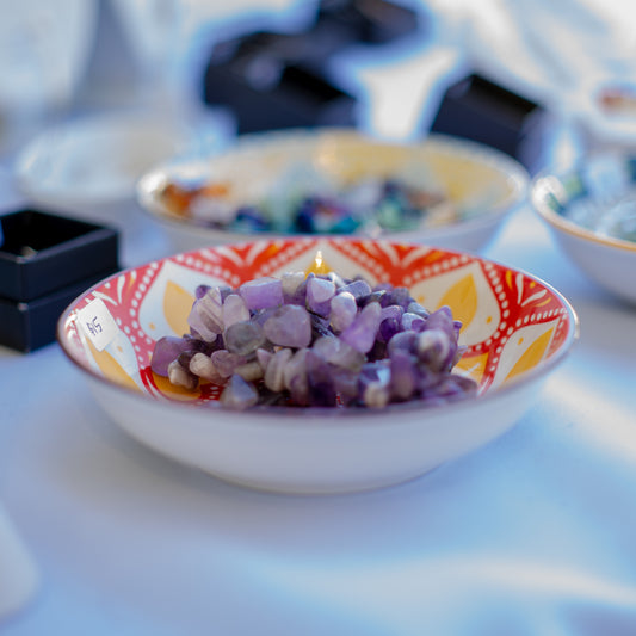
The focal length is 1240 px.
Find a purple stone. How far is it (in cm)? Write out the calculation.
Pixel: (363, 328)
Edge pixels: (353, 347), (377, 303)
Apparent size = sqrt((377 - 353)**2 + (347 - 303)**2) = 50 px
Actual size ~ 1.3 cm
Distance = focal length * actual size / apparent size = 1240 * 1.3 / 50 = 32.2 cm
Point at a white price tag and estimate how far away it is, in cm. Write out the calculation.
Pixel: (97, 323)
Edge pixels: (90, 302), (106, 346)
Apparent size = sqrt((106 - 90)**2 + (346 - 302)**2) = 47 px
Actual size ~ 1.3 cm
Distance = focal length * actual size / apparent size = 1240 * 1.3 / 47 = 34.3 cm
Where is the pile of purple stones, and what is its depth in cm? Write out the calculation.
Pixel: (316, 344)
Edge pixels: (161, 339), (462, 351)
Apparent size = sqrt((462 - 161)**2 + (351 - 339)**2) = 301 px
Actual size ~ 7.9 cm
Distance = focal length * actual size / apparent size = 1240 * 7.9 / 301 = 32.5 cm
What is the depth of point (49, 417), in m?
0.358
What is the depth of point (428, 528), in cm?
31.1
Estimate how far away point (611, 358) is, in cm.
40.1
